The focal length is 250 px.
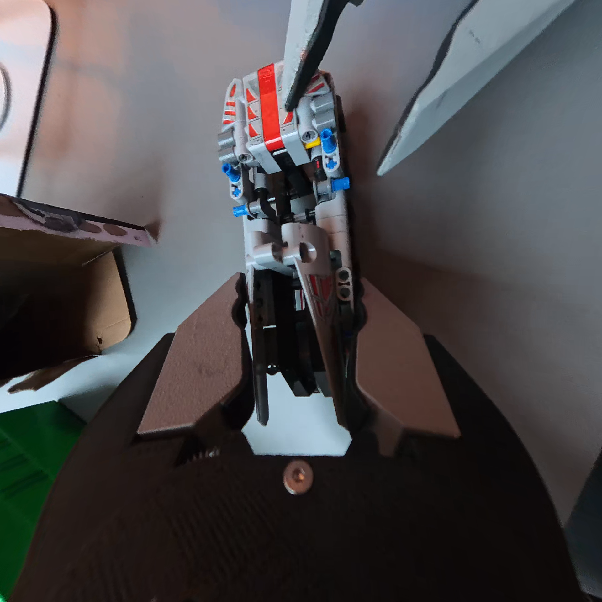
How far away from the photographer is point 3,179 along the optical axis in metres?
0.283

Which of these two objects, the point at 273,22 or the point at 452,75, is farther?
the point at 273,22

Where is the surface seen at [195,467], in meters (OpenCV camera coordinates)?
(-0.021, 0.034, 0.051)

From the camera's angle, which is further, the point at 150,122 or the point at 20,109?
the point at 20,109

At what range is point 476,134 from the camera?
0.149 meters

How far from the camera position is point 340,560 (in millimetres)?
40

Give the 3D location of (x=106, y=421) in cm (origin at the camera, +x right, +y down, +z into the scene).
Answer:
(-4.9, 3.0, 6.3)

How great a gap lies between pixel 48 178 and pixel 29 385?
8.40 inches

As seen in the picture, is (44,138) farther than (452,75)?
Yes

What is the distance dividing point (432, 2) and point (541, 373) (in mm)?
231

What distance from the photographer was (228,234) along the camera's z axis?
20.3 cm

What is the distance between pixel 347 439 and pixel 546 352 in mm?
130

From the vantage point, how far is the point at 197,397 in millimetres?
69

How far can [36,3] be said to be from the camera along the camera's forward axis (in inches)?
10.22

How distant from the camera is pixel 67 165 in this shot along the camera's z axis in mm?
258

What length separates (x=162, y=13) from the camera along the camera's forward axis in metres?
0.217

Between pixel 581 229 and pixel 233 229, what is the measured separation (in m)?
0.216
